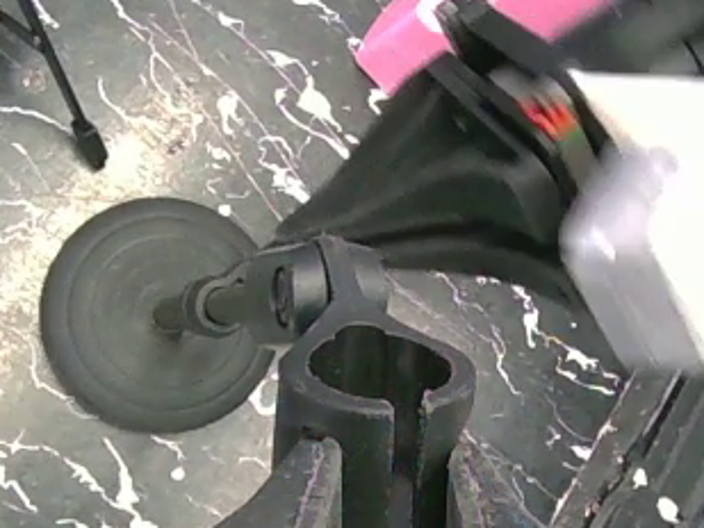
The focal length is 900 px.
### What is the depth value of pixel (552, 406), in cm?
About 52.2 centimetres

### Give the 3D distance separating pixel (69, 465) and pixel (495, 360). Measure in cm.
About 23.9 centimetres

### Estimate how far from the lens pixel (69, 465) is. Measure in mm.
About 425 millimetres

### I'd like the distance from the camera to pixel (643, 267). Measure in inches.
About 7.1 inches

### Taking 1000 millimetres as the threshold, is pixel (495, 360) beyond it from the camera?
No

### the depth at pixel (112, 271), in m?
About 0.448 metres

